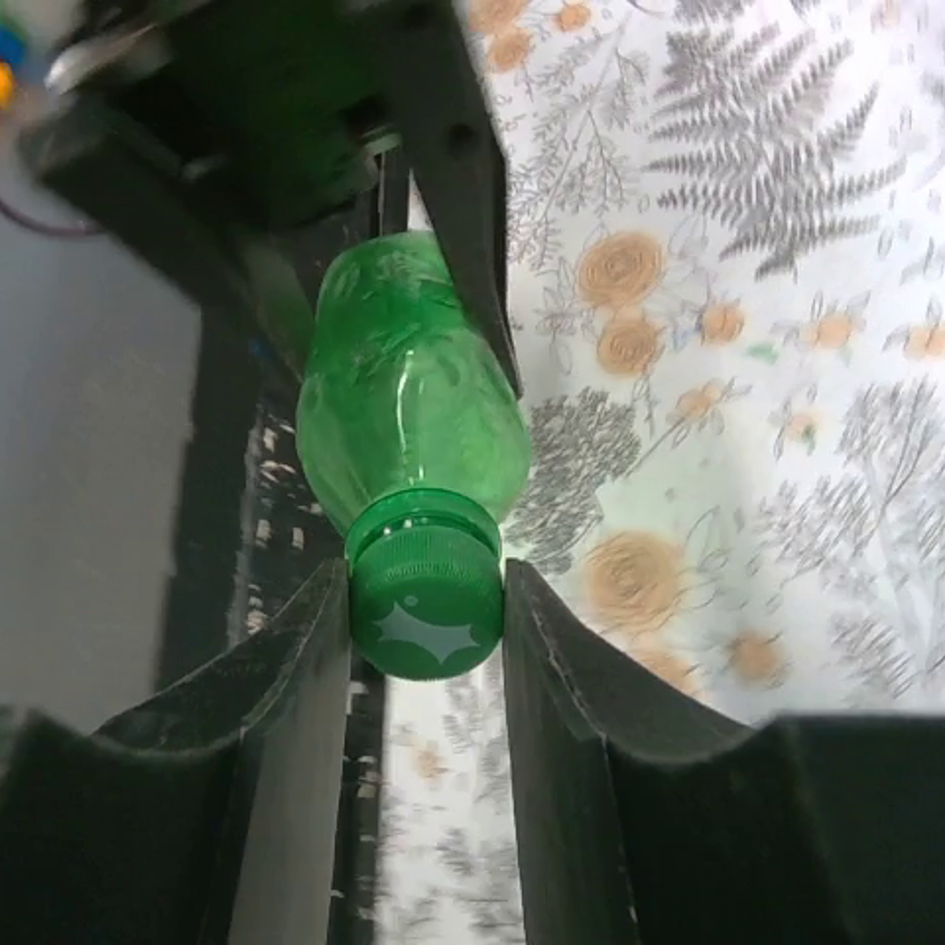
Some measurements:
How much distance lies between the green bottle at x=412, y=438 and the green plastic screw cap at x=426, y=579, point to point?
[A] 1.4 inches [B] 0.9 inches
[A]
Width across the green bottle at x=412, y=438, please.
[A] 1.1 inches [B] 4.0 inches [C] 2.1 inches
[C]
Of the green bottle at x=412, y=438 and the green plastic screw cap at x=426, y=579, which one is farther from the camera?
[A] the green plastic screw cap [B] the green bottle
[B]
